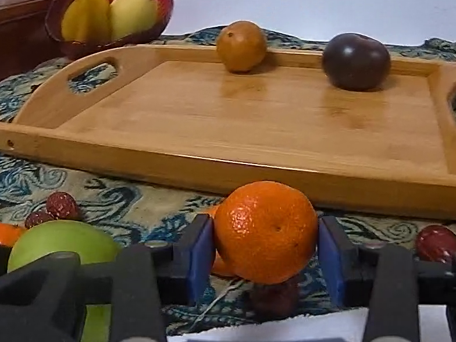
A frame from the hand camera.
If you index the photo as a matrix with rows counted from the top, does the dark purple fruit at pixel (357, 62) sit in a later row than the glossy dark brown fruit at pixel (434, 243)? No
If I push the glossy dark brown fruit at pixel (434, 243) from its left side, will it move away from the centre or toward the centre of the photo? Away from the centre
